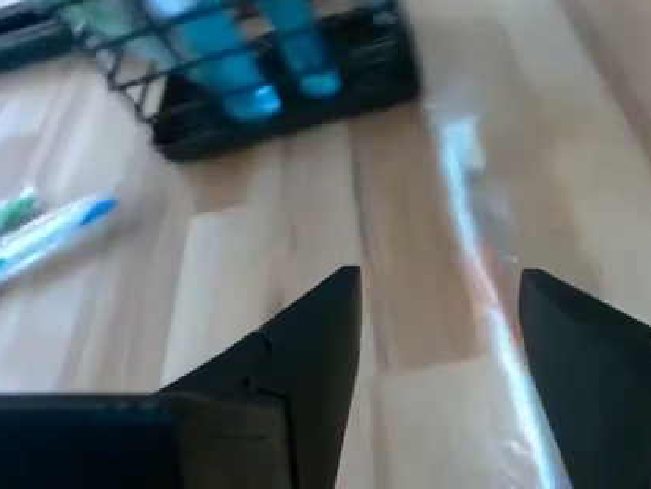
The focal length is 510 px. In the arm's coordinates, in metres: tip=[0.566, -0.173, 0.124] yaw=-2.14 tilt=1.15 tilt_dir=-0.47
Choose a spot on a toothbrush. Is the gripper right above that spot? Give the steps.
Toothbrush: at (480, 260)
Going straight down, the gripper lands at: (483, 447)
Error right in the picture: about 0.007 m
Error up in the picture: about 0.071 m
Picture right, in the arm's axes = (cos(yaw), sin(yaw)) = (cos(-2.14), sin(-2.14)) = (-0.539, -0.842)
Picture up, in the arm's axes = (-sin(yaw), cos(yaw)) = (0.842, -0.539)
Move = error right * picture right + error up * picture up = 0.007 * (-0.539, -0.842) + 0.071 * (0.842, -0.539) = (0.056, -0.044) m
Target = tip + move = (0.566, -0.173) + (0.056, -0.044) = (0.622, -0.217) m
Distance to move = sqrt(0.056^2 + (-0.044)^2) = 0.071 m
Lined up (within 0.02 m)? 0.071 >= 0.02, so no
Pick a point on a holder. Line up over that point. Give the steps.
Holder: at (274, 55)
Going straight down, the gripper lands at: (483, 447)
Error right in the picture: about -0.082 m
Error up in the picture: about 0.176 m
Picture right, in the arm's axes = (cos(yaw), sin(yaw)) = (cos(-2.14), sin(-2.14)) = (-0.539, -0.842)
Picture up, in the arm's axes = (-sin(yaw), cos(yaw)) = (0.842, -0.539)
Move = error right * picture right + error up * picture up = -0.082 * (-0.539, -0.842) + 0.176 * (0.842, -0.539) = (0.192, -0.026) m
Target = tip + move = (0.566, -0.173) + (0.192, -0.026) = (0.758, -0.199) m
Distance to move = sqrt(0.192^2 + (-0.026)^2) = 0.194 m
Lined up before the move (within 0.02 m)? 0.194 >= 0.02, so no
